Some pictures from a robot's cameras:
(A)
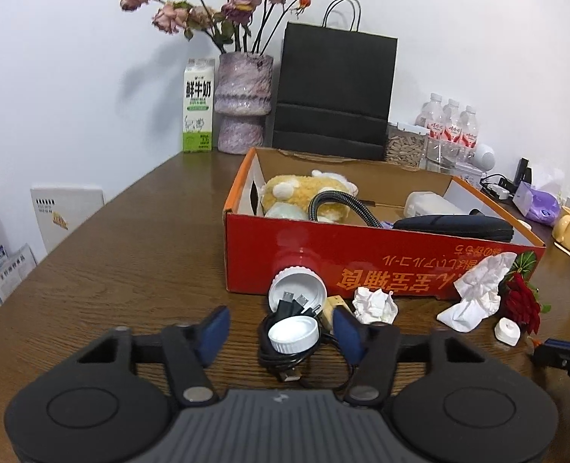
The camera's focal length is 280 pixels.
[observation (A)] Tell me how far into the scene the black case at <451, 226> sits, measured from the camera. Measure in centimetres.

23.7

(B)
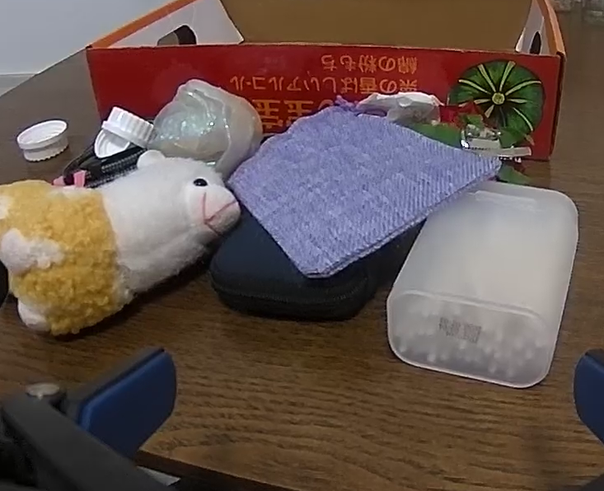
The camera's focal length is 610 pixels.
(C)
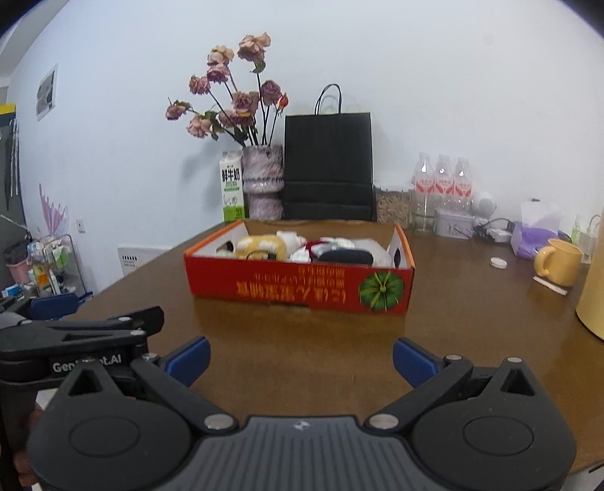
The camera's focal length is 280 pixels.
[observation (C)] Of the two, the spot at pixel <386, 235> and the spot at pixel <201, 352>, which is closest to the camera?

spot at pixel <201, 352>

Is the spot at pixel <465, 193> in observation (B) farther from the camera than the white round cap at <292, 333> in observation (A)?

Yes

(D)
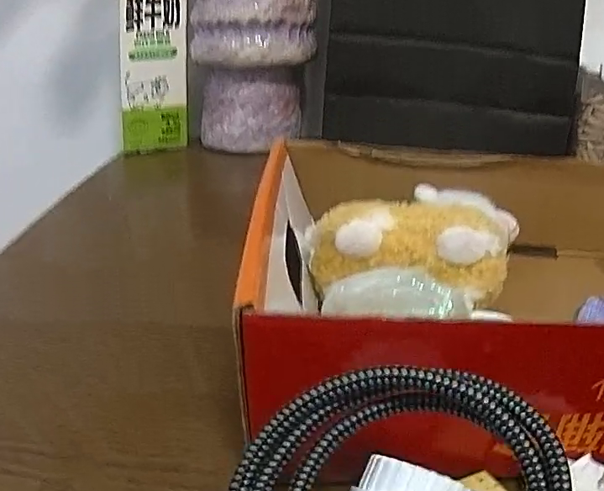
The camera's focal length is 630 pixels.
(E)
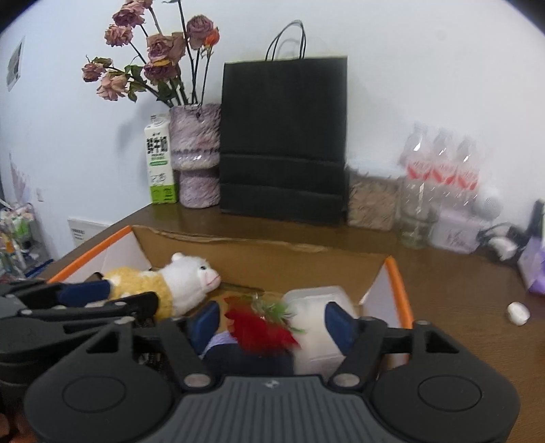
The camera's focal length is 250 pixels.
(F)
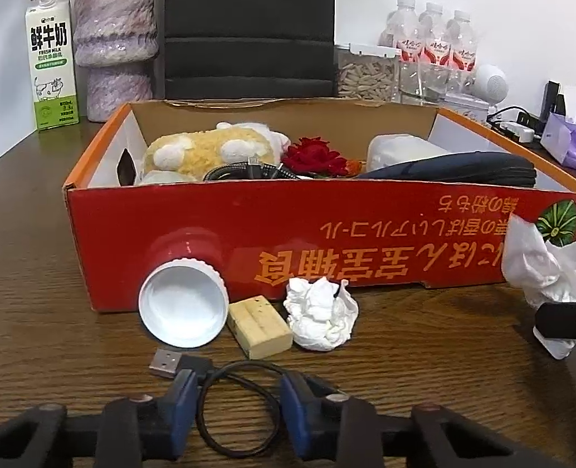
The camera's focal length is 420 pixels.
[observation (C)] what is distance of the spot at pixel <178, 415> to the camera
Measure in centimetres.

5.4

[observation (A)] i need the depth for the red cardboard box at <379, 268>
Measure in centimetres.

20.9

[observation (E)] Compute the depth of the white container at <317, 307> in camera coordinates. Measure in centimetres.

22.3

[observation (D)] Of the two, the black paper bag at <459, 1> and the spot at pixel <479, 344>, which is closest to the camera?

spot at pixel <479, 344>

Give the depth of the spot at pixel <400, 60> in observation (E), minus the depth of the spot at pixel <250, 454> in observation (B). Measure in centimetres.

17.4

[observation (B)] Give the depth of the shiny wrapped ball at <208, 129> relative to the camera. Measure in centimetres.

32.6

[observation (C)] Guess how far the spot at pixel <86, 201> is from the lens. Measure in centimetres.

122.0

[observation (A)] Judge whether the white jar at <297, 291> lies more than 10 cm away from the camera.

Yes

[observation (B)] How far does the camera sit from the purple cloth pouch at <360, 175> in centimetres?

27.7

